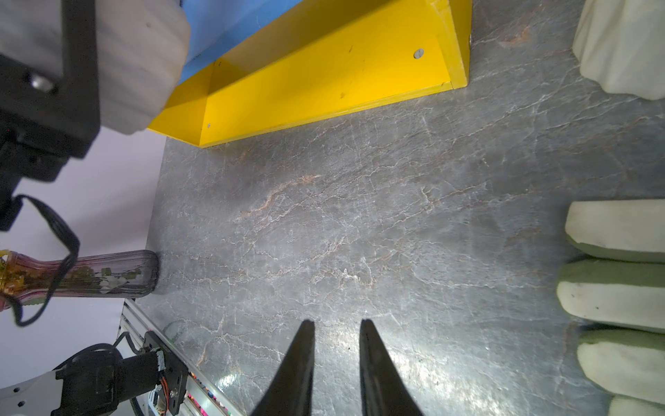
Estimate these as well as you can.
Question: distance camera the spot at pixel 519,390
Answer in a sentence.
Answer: The z-distance from the camera to the spot at pixel 519,390 is 15.7 centimetres.

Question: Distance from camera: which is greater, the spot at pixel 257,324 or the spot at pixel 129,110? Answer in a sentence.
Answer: Ranking the spot at pixel 257,324 and the spot at pixel 129,110 by depth, the farther comes out as the spot at pixel 257,324.

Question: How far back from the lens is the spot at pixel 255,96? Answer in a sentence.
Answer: The spot at pixel 255,96 sits 39.1 centimetres from the camera.

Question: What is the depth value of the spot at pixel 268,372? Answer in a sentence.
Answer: The estimated depth of the spot at pixel 268,372 from the camera is 29.3 centimetres.

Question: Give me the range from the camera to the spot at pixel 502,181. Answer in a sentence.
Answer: The spot at pixel 502,181 is at a depth of 18.0 centimetres.

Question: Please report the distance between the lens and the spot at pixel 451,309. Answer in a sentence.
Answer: The range from the camera to the spot at pixel 451,309 is 18.7 centimetres.

